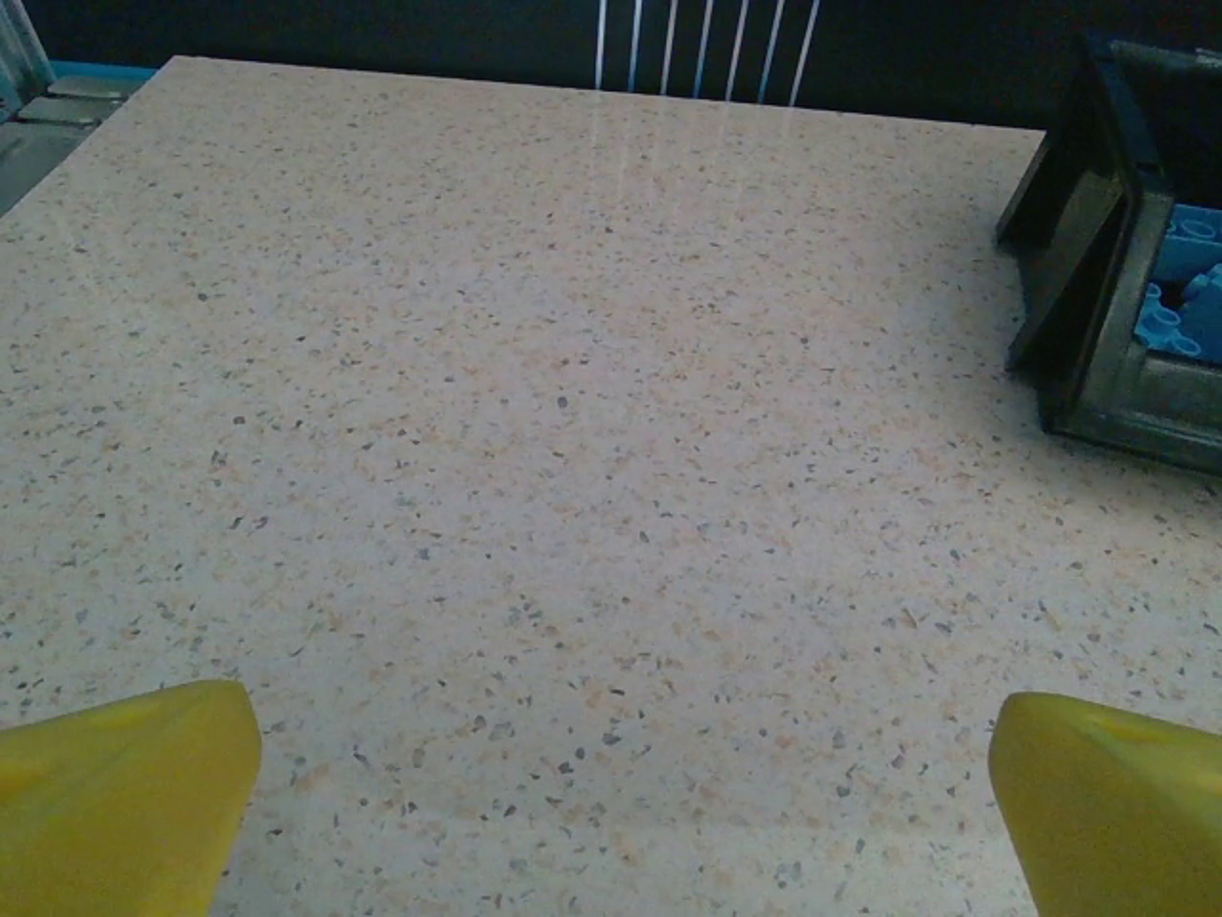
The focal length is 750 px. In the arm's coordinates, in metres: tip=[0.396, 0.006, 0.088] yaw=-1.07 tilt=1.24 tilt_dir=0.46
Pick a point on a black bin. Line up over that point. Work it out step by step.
Black bin: pixel (1108, 268)
Going straight down, the gripper lands at: (583, 891)
Gap right in the image ≈ 0.141 m
Gap up in the image ≈ 0.146 m
Image right, in the arm's axes = (cos(yaw), sin(yaw)) = (cos(-1.07), sin(-1.07)) = (0.480, -0.877)
Image up, in the arm's axes = (-sin(yaw), cos(yaw)) = (0.877, 0.480)
Move = gap right × image right + gap up × image up = 0.141 × (0.480, -0.877) + 0.146 × (0.877, 0.480) = (0.196, -0.054) m
New position = tip + move = (0.396, 0.006) + (0.196, -0.054) = (0.592, -0.048) m
Length of the move = √(0.196² + (-0.054)²) = 0.203 m
Lined up to begin with (within 0.02 m)? 0.203 ≥ 0.02, so no
